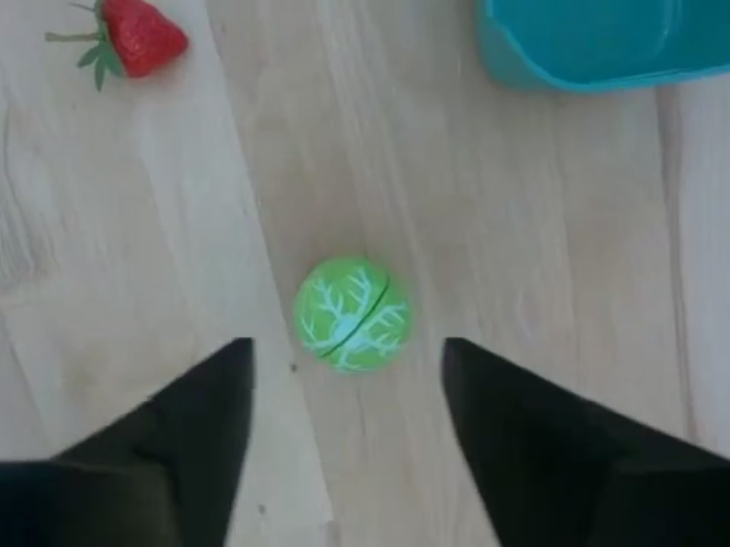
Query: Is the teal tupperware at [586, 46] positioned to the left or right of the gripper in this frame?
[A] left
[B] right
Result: [B]
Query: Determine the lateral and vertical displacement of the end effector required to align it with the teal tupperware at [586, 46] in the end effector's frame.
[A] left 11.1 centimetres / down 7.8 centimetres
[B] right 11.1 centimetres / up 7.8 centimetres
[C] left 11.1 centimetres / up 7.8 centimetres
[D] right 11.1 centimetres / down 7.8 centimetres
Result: [B]
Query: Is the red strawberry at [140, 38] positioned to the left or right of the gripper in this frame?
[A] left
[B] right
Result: [A]
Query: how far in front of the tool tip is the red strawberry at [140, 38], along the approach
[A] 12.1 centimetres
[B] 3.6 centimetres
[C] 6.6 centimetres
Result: [A]
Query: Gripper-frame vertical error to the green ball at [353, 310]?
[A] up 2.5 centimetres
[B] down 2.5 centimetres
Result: [B]
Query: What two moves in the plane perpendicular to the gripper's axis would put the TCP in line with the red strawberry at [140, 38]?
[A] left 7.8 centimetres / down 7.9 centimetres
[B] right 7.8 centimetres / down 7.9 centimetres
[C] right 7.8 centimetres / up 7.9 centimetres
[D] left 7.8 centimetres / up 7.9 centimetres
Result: [D]
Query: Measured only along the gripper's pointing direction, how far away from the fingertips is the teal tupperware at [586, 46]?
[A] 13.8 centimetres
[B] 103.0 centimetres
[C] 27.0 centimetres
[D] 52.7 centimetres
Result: [A]
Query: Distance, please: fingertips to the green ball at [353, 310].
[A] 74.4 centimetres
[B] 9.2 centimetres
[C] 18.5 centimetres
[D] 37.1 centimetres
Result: [B]
